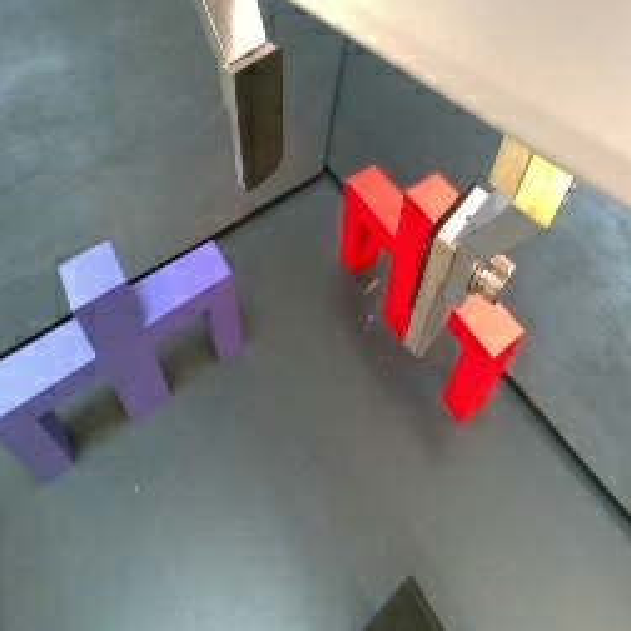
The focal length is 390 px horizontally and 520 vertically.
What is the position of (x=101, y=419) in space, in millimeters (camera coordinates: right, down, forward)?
(-160, 58, 288)

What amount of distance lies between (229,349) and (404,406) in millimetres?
141

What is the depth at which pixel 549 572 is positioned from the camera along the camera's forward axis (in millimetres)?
245

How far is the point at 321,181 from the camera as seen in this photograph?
0.43 m

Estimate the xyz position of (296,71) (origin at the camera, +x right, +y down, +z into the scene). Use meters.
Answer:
(-0.019, -0.188, 0.401)

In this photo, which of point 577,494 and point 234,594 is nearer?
point 234,594

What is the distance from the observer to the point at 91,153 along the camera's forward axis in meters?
0.32

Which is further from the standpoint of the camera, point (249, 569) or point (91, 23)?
point (91, 23)

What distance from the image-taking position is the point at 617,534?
0.26 meters

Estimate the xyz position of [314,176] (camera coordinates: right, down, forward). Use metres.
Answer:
(-0.001, -0.111, 0.418)

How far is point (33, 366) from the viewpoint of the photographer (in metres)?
0.23

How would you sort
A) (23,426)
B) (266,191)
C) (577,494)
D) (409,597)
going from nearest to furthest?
1. (409,597)
2. (23,426)
3. (577,494)
4. (266,191)

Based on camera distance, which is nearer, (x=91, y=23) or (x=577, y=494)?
(x=577, y=494)

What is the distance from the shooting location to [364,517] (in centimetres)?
25.9

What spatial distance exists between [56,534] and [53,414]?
0.196 ft

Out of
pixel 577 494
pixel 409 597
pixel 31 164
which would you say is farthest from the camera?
pixel 31 164

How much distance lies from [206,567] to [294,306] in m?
0.17

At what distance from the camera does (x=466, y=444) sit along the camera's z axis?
28.5cm

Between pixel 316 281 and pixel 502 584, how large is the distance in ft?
0.72

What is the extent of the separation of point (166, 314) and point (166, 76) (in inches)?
7.39

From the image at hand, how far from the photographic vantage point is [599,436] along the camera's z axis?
0.27m

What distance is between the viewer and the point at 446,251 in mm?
110

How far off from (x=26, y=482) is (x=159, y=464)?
0.297 ft
